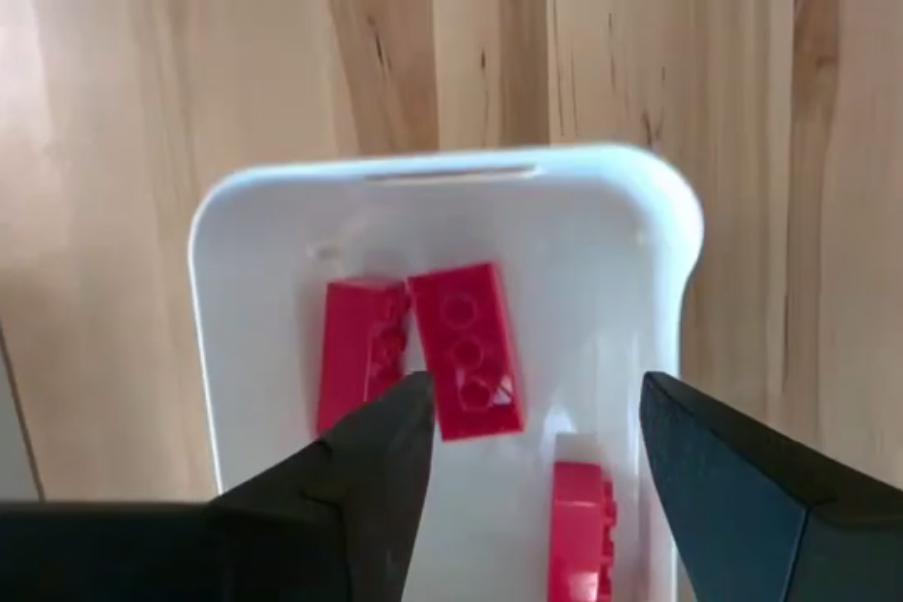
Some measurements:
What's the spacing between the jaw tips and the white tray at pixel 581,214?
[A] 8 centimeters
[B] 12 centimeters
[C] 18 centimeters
[B]
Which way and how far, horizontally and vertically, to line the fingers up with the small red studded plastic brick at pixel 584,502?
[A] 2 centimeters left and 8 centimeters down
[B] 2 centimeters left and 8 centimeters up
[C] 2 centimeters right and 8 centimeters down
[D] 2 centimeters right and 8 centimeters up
[C]
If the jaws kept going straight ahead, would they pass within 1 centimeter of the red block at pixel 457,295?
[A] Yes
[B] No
[B]
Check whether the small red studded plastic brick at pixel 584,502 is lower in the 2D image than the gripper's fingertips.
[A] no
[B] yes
[B]
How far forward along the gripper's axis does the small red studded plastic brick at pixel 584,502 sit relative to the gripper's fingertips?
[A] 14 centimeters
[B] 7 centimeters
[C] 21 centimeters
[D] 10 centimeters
[B]
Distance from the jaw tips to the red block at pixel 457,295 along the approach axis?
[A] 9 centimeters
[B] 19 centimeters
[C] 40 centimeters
[A]
